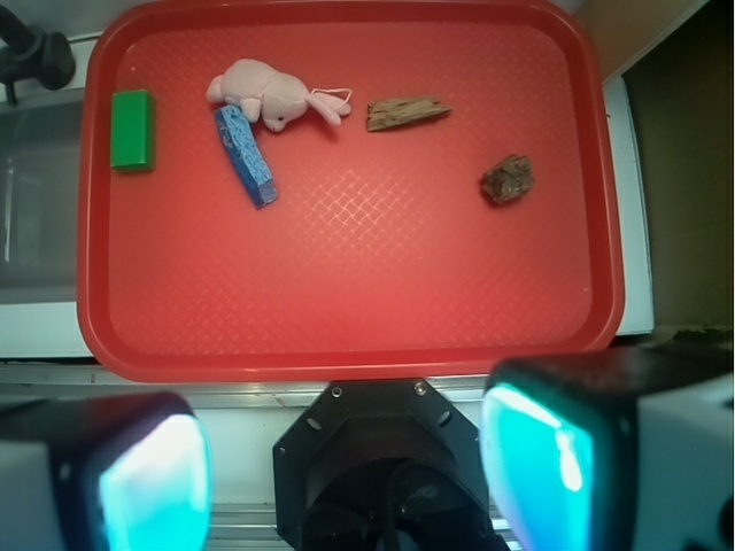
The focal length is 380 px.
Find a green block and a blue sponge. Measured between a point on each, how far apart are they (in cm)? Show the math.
Green block: pixel (134, 130), depth: about 29.9 cm
Blue sponge: pixel (245, 156), depth: about 29.1 cm
Difference across the image: about 9.8 cm
Depth difference = 29.9 - 29.1 = 0.8 cm
Total distance = sqrt(difference across the image^2 + depth difference^2) = sqrt(9.8^2 + 0.8^2) = 9.8 cm
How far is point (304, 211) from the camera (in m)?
0.308
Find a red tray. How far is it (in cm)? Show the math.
Pixel: (343, 288)
Edge pixels: (79, 191), (613, 191)
Size in pixels = 613 - 79 = 534 px
Real size: about 43.3 cm
Depth = focal length * real size / size in pixels = 380 * 43.3 / 534 = 30.8 cm
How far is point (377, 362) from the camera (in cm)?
28.7
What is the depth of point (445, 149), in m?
0.312
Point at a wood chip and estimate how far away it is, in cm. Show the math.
Pixel: (407, 114)
Edge pixels: (367, 118), (443, 105)
Size in pixels = sqrt((443 - 367)^2 + (118 - 105)^2) = 77 px
Real size: about 6.4 cm
Depth = focal length * real size / size in pixels = 380 * 6.4 / 77 = 31.6 cm
